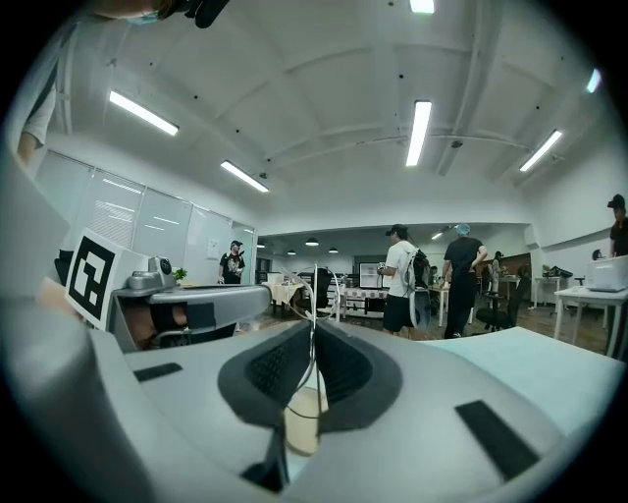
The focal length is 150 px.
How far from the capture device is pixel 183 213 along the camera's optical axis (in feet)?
8.01

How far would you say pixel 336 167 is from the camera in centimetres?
350.4

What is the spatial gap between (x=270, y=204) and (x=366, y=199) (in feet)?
9.50

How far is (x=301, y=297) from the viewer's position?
304.7 cm

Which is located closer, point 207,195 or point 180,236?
point 180,236

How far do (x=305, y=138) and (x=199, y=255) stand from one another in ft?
11.10

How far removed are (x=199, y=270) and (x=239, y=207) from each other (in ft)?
6.66

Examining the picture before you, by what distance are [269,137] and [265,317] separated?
12.453 feet

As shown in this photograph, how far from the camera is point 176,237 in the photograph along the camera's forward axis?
91.11 inches

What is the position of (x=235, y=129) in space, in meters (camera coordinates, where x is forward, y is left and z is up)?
(2.255, 1.549, 2.374)

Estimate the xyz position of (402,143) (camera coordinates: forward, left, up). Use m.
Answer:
(2.270, -1.743, 2.049)

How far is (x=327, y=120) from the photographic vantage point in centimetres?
218.2

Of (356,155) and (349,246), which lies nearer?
(356,155)

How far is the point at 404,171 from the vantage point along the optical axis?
3049 mm

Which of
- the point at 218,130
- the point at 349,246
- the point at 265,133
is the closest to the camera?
the point at 218,130

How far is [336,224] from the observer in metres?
3.61

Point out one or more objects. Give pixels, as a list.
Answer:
- glasses (314, 296)

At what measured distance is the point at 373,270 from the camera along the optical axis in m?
2.54
